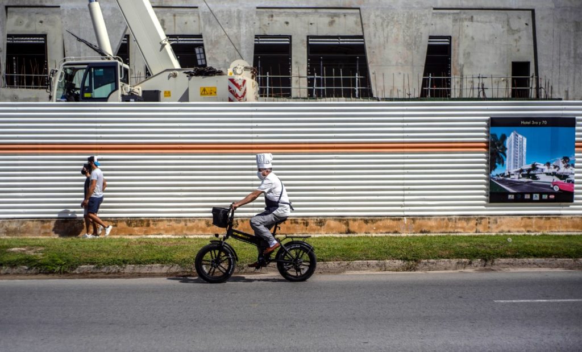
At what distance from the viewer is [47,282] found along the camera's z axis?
354 inches

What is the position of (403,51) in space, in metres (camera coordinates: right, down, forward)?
(4.45, -4.94, 21.95)

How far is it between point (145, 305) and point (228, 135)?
6.72 meters

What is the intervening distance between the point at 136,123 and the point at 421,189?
283 inches

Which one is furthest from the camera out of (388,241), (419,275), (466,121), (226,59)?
(226,59)

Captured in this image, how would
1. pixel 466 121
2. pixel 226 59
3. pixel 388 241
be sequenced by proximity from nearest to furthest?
1. pixel 388 241
2. pixel 466 121
3. pixel 226 59

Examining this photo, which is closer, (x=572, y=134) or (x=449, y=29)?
(x=572, y=134)

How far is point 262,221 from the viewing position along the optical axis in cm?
866

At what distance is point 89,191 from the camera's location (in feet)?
41.1

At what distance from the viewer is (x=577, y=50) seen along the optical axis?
2208 centimetres

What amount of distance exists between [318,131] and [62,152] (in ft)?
20.5

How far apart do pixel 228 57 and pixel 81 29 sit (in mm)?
5720

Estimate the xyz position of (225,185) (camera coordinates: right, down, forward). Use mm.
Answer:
(-1592, 223, 13547)

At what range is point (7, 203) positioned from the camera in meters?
13.4

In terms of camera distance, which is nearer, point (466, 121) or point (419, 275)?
point (419, 275)

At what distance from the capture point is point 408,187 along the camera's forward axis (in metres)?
13.8

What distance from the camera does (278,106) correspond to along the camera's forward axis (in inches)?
532

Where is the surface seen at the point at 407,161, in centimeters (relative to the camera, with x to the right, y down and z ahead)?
(289, -35, 1377)

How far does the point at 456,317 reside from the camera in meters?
6.71

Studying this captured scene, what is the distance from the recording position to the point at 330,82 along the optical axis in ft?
87.2

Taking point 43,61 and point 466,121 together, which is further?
point 43,61

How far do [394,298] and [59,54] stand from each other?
19359 millimetres

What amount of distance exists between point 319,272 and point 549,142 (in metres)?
7.59
